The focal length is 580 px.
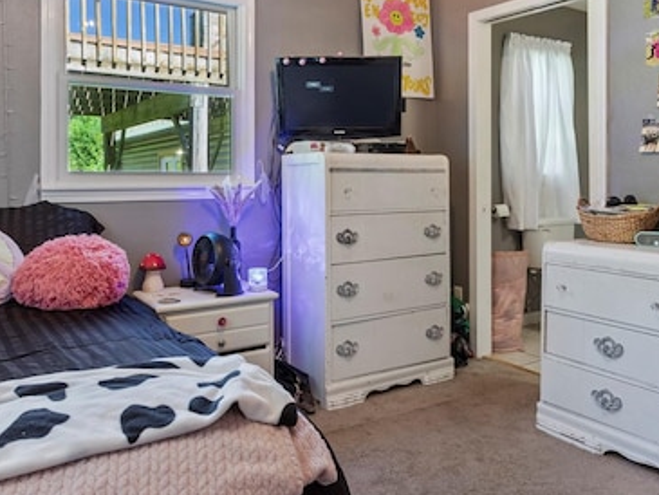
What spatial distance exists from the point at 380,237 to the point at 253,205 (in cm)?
74

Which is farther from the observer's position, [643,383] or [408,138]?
[408,138]

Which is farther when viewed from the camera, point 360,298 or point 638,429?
point 360,298

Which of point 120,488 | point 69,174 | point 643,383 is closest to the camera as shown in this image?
point 120,488

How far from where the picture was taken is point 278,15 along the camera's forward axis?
10.2 feet

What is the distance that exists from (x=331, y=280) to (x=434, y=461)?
2.95ft

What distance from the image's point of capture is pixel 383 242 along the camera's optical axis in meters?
2.93

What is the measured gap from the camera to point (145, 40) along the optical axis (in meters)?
2.87

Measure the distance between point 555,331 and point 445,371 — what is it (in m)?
0.82

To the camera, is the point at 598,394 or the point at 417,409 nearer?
the point at 598,394

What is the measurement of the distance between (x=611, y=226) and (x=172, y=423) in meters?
2.16

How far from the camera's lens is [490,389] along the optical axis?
308 centimetres

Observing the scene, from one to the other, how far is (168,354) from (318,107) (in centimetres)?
187

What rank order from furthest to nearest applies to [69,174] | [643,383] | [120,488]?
1. [69,174]
2. [643,383]
3. [120,488]

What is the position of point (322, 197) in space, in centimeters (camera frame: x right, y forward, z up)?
(-3, 274, 24)

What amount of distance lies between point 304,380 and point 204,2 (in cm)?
201

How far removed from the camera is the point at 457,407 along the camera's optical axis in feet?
9.35

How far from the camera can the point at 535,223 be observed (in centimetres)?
406

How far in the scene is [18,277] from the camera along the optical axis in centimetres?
221

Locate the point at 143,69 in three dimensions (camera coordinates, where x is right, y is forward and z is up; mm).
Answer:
(-939, 2885, 905)

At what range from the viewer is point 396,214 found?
2.95 metres

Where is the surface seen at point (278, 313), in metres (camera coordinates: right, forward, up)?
(-0.27, 3.21, -0.34)

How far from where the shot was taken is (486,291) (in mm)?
3594
